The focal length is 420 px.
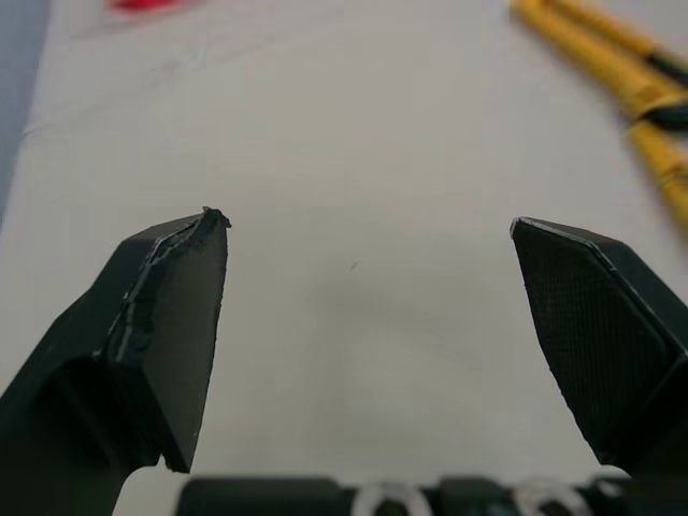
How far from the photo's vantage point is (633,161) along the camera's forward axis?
185mm

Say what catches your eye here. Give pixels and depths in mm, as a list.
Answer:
- yellow tools (635, 65): 213 mm

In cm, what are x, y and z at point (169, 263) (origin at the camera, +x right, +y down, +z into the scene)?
(-2.7, 0.1, 6.6)

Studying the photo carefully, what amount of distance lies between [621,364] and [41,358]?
82 millimetres

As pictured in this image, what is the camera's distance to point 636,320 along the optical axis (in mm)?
60

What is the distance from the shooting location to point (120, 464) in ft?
0.20

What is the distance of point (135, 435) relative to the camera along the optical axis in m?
0.06

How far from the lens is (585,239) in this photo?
0.07 meters

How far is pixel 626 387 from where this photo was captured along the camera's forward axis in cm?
6.2

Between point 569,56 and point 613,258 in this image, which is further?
point 569,56

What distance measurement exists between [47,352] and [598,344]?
0.08 meters

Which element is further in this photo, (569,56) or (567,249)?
(569,56)

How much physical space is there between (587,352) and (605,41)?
238 mm

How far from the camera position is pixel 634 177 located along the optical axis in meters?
0.18

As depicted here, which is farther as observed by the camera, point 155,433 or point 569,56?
point 569,56

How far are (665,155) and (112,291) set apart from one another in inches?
8.26

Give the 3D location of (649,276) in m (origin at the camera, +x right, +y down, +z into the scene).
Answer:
(0.047, 0.003, 0.064)

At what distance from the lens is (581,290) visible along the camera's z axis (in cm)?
7.2
